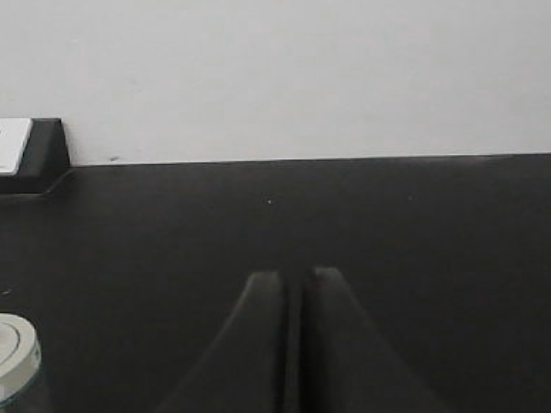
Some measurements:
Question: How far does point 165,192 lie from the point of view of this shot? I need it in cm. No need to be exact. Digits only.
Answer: 83

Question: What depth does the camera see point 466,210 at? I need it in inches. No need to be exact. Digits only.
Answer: 29

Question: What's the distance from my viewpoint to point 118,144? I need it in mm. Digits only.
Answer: 919

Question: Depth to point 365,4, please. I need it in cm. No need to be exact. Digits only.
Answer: 80

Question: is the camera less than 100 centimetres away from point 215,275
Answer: Yes

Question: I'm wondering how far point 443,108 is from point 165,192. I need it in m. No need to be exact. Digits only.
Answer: 0.35

